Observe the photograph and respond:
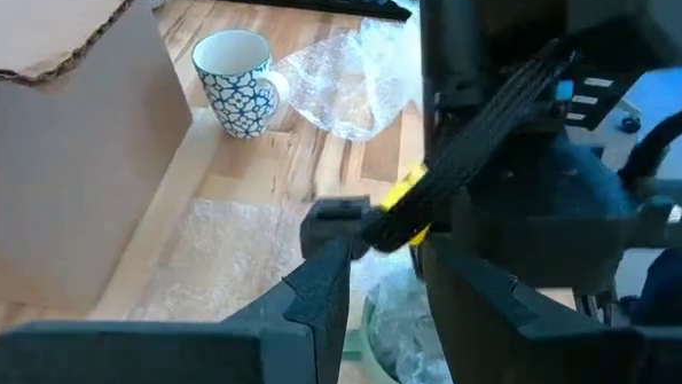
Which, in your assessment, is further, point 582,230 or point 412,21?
point 412,21

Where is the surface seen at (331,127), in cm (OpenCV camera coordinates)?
(-1.2, -8.4, 48.6)

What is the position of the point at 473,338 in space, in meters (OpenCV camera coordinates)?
(0.028, 0.031, 0.077)

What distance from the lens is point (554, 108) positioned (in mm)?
146

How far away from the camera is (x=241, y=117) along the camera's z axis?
0.431m

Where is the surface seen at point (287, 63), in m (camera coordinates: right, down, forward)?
(-0.082, -0.195, 0.565)

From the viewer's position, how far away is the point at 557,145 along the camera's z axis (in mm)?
142

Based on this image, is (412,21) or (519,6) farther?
(412,21)

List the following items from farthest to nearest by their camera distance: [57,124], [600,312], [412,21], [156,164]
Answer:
[412,21], [156,164], [600,312], [57,124]

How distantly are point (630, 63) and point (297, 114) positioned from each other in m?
0.426

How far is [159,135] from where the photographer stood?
40.9 centimetres

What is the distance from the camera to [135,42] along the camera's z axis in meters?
0.348

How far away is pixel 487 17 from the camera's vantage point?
0.452 ft

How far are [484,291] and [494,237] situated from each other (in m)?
0.056

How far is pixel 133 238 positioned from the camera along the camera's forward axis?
382 mm

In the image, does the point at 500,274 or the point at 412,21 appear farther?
the point at 412,21

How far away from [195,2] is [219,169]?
399 mm

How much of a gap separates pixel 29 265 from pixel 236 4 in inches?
21.82

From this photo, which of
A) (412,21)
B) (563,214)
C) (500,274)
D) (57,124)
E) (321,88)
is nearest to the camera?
(500,274)

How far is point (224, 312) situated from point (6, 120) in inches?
8.43

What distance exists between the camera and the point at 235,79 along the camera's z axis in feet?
1.267

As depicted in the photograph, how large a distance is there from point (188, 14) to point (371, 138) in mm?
418

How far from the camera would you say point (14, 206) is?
24.5cm
